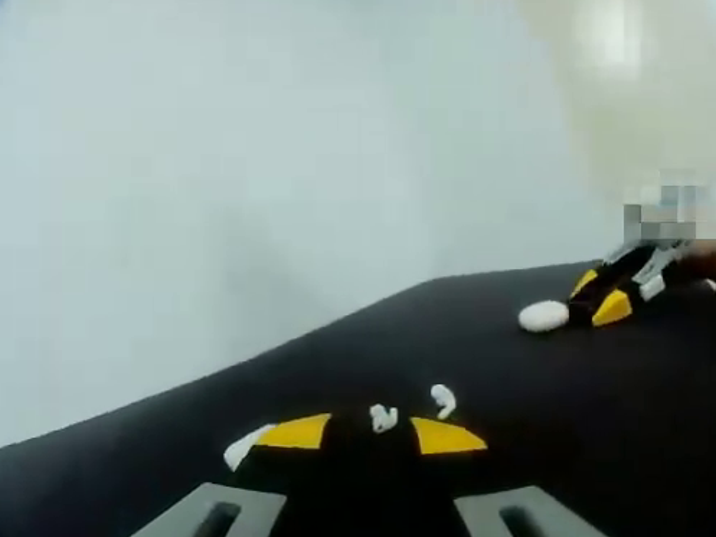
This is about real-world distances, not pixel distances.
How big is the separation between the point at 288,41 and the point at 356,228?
1.703 ft

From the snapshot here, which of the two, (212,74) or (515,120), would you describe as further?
(515,120)

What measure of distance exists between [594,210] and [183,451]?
826mm

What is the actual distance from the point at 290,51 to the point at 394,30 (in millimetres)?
358

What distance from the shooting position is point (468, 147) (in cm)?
70.2

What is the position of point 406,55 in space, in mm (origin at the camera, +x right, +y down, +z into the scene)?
(135, -625, 727)

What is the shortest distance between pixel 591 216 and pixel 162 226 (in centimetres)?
86.4

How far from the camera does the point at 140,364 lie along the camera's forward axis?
1.269ft

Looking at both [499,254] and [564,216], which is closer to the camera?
[564,216]

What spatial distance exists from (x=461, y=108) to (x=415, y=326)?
0.576 m

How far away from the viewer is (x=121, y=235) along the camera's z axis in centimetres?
38.6

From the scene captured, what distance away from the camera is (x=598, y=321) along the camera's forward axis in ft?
0.810

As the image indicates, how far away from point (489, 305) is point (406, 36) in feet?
2.591

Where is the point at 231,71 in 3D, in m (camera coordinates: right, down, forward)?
(-0.274, -0.420, 0.510)

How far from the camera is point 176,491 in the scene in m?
0.156

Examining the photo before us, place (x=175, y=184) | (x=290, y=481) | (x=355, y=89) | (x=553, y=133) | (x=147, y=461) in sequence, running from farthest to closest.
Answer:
(x=355, y=89)
(x=553, y=133)
(x=175, y=184)
(x=147, y=461)
(x=290, y=481)

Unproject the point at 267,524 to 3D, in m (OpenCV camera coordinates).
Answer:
(-0.021, 0.055, 0.047)

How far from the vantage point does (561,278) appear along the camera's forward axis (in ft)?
1.602

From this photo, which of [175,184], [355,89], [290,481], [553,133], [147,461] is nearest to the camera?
[290,481]

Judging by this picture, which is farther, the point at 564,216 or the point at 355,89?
the point at 355,89

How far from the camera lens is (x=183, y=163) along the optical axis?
1.506 ft

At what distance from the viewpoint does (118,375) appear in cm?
35.4

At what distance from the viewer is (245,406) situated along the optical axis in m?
0.306
